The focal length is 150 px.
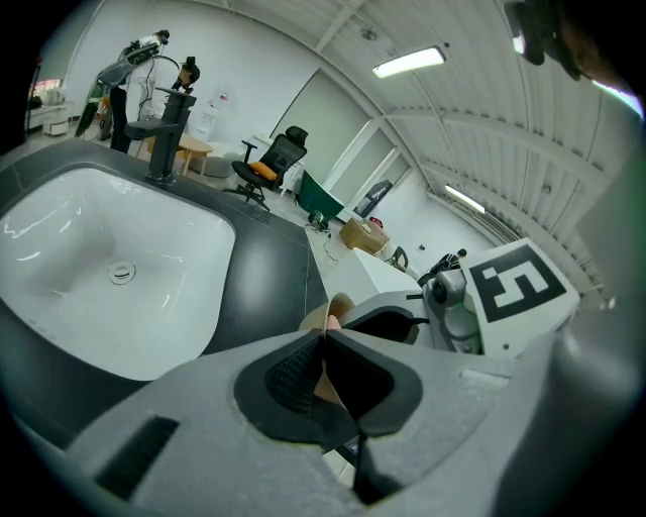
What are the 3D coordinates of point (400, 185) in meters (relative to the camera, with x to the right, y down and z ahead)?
(2.234, -2.002, 3.940)

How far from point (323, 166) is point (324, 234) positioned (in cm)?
177.7

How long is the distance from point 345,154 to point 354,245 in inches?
84.48

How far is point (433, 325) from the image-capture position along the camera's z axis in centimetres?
9.8

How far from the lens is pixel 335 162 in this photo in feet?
10.735

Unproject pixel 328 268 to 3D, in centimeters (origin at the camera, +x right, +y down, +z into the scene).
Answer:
(6.7, 18.8, 199.4)

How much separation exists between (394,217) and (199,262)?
521.3cm

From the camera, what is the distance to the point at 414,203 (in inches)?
175.22

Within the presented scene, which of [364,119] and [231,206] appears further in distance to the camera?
[364,119]

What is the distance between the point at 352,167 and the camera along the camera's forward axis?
3414 mm

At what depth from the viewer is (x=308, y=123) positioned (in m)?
2.557

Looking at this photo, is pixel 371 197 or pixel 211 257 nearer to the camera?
pixel 211 257

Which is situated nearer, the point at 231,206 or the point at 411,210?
the point at 231,206

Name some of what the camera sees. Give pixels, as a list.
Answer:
- dark faucet (164,129)

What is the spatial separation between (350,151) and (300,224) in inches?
88.59

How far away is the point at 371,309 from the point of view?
0.457ft

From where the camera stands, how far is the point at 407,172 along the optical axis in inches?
149.81

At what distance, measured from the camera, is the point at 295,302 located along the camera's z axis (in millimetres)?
234
